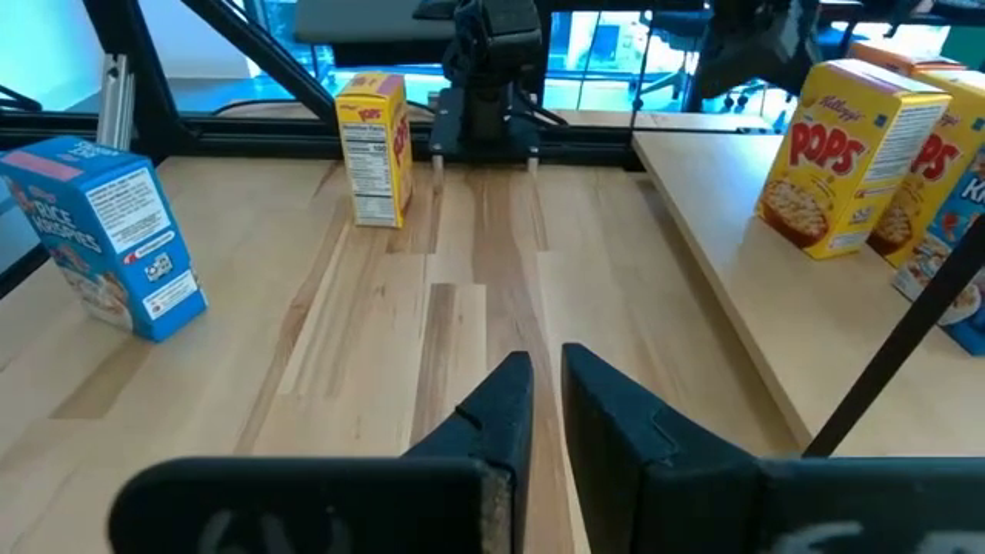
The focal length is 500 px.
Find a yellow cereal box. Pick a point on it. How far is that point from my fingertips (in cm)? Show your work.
Where the fingertips would meet: at (549, 361), depth ≈ 10.9 cm
Yellow cereal box: at (371, 100), depth ≈ 39.4 cm
Ahead = object depth - fingertip depth = 39.4 - 10.9 = 28.5 cm
Right of the fingertips ≈ -11.2 cm
Down from the fingertips ≈ -15.8 cm
Total distance = √(ahead² + right² + down²) = √(28.5² + (-11.2)² + (-15.8)²) = 34.5 cm
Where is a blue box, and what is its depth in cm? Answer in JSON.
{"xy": [962, 320], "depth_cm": 30.1}
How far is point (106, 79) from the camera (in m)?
0.496
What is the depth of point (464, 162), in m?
0.571
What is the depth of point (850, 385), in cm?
27.7
